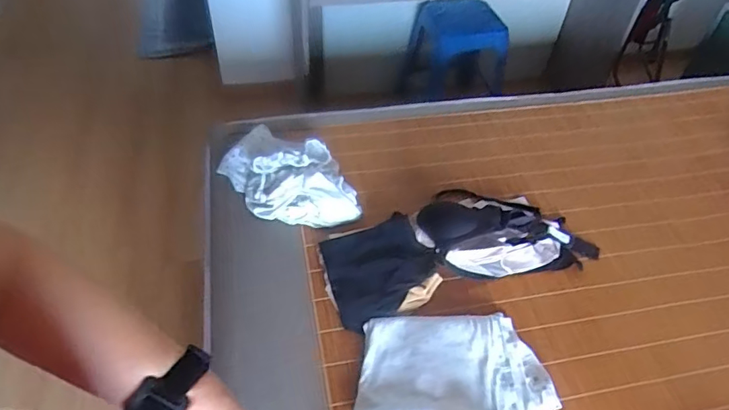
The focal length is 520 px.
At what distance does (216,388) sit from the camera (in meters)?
0.375

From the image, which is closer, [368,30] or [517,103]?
[517,103]

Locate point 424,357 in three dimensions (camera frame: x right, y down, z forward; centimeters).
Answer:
(9.3, 23.5, 79.6)

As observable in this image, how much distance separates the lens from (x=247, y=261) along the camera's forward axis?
954 mm

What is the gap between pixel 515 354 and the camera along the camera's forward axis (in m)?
0.825

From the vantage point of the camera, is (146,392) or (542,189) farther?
(542,189)

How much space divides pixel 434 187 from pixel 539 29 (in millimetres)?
1272

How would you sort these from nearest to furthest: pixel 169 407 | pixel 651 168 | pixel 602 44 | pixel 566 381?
1. pixel 169 407
2. pixel 566 381
3. pixel 651 168
4. pixel 602 44

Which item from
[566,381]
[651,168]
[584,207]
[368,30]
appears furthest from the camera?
[368,30]

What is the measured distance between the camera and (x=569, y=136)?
4.092 feet

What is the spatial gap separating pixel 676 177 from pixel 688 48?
4.722 feet

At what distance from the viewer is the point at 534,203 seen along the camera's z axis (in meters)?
1.061

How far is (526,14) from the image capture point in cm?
190.2

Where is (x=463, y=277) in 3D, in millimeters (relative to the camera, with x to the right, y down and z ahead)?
(177, 130, 928)

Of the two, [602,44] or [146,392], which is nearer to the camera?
[146,392]

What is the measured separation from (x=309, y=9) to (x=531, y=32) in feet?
3.201

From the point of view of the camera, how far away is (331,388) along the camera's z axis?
2.618ft

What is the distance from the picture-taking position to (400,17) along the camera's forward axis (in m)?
1.801

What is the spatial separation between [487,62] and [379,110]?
0.952 metres

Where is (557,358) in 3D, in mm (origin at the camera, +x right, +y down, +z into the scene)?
(320, 255, 856)

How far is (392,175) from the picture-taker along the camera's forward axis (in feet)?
3.714

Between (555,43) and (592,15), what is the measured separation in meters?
0.217

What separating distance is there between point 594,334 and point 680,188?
0.494m
